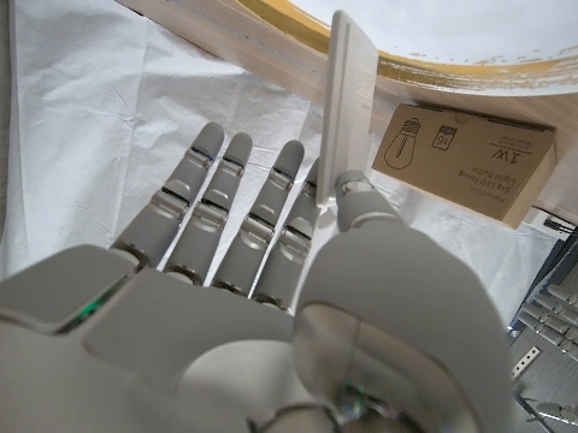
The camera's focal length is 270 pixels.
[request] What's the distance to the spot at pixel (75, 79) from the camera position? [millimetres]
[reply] About 519 millimetres.
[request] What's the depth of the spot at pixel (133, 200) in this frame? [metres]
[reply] About 0.653 metres.
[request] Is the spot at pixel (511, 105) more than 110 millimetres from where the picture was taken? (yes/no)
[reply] Yes.
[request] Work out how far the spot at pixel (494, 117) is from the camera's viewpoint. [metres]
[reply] About 0.300 metres.
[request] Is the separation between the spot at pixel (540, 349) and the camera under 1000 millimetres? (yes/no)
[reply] No.
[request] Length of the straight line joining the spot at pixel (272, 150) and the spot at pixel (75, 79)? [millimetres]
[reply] About 447 millimetres.
